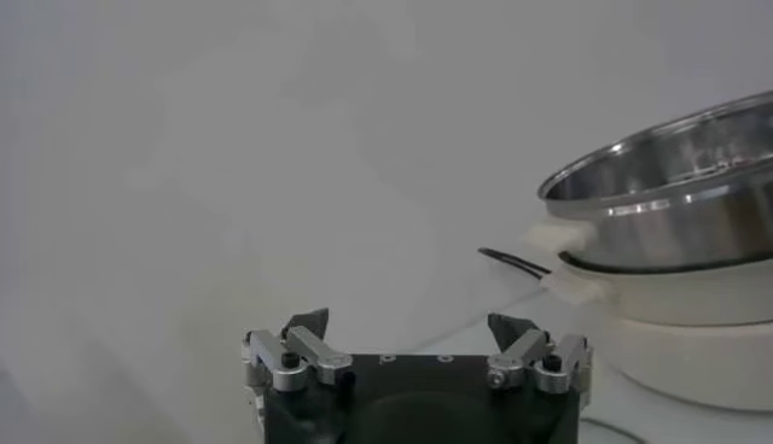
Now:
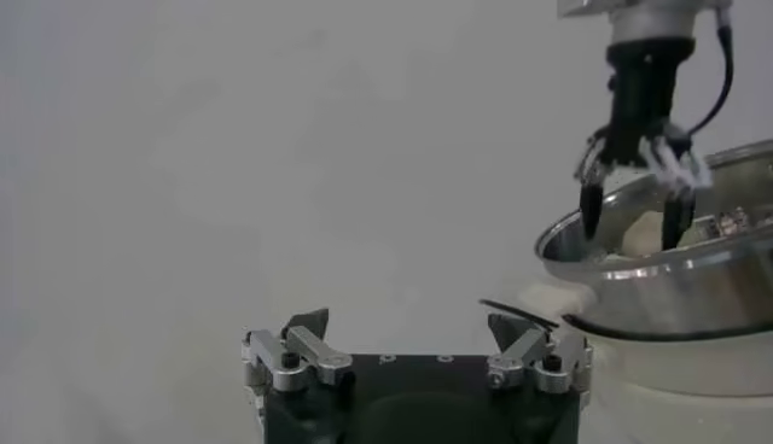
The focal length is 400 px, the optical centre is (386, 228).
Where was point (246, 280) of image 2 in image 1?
[253, 226]
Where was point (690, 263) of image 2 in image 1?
[689, 198]
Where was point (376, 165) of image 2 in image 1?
[382, 114]
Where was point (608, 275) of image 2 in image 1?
[609, 211]
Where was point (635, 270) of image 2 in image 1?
[636, 206]
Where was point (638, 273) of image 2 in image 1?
[638, 208]
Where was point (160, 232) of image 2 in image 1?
[166, 177]
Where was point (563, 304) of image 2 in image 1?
[564, 241]
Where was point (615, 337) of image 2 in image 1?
[613, 272]
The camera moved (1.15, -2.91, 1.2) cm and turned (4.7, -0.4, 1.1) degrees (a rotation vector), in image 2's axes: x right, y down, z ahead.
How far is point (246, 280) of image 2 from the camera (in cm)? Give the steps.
Same point in image 1: (253, 226)
Lens distortion: small
With the camera's turn undone = (253, 226) rotated by (-4.7, 0.4, -1.1) degrees = (256, 261)
Shift in y = 261 − 280 = -19 px
Pixels from centre = 261 − 228 = 33 px
Depth = (focal length × move down − pixels from centre × move ahead) / shift = (400 × (-2.91) − 33 × 1.2) / (-19) = (-1164 − 39.6) / (-19) = -1203.6 / (-19) = 63.3 cm
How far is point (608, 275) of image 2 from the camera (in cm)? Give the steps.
Same point in image 1: (609, 211)
Lens distortion: small
With the camera's turn undone = (609, 211) rotated by (-4.7, 0.4, -1.1) degrees = (612, 240)
Shift in y = 240 − 275 = -35 px
Pixels from centre = 240 − 228 = 12 px
Depth = (focal length × move down − pixels from centre × move ahead) / shift = (400 × (-2.91) − 12 × 1.2) / (-35) = (-1164 − 14.4) / (-35) = -1178.4 / (-35) = 33.7 cm
